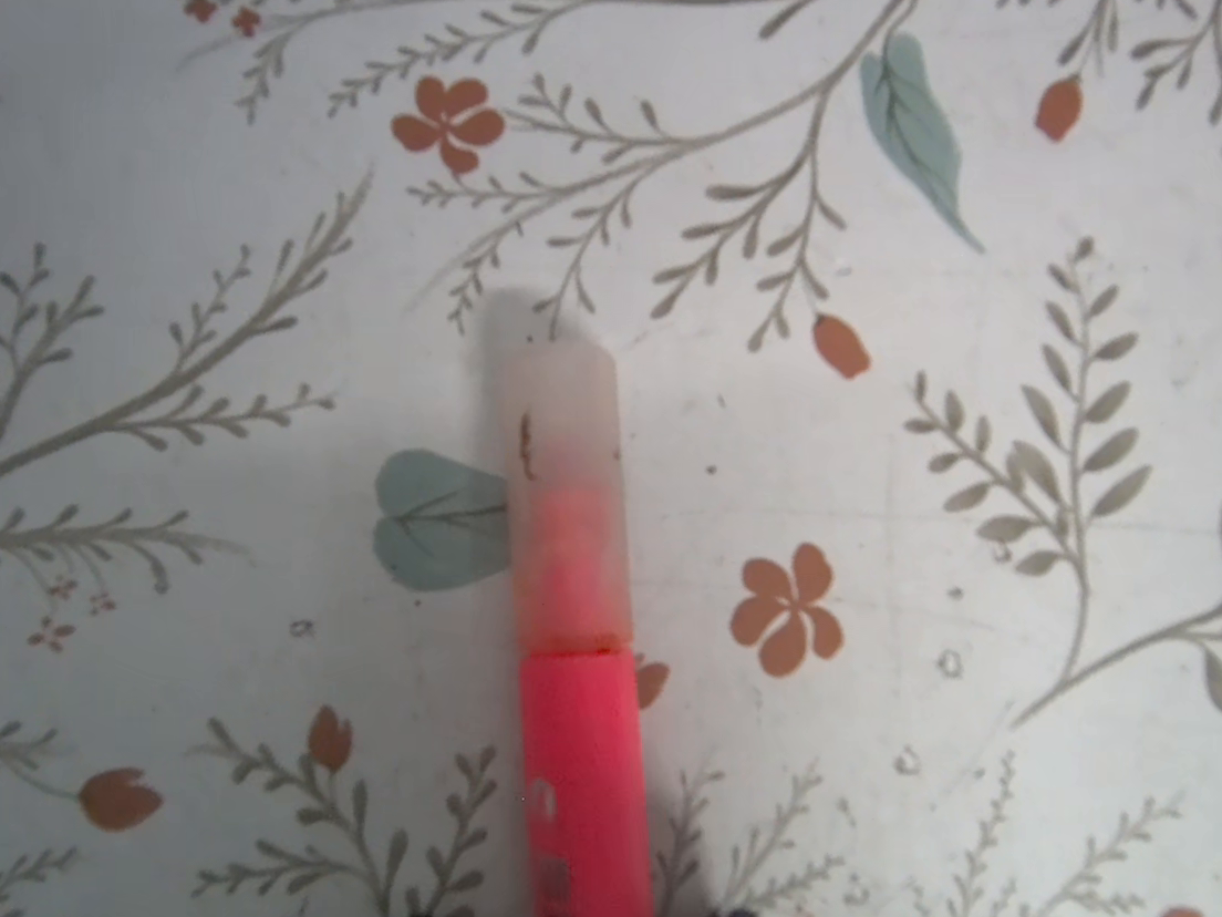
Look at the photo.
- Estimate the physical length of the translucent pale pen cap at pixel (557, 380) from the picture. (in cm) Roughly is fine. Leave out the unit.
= 4
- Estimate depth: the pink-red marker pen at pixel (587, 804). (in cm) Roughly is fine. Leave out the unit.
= 9
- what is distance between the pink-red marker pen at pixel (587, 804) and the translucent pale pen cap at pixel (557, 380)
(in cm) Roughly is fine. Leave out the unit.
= 5
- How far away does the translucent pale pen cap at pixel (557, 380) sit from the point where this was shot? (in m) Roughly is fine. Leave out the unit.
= 0.10
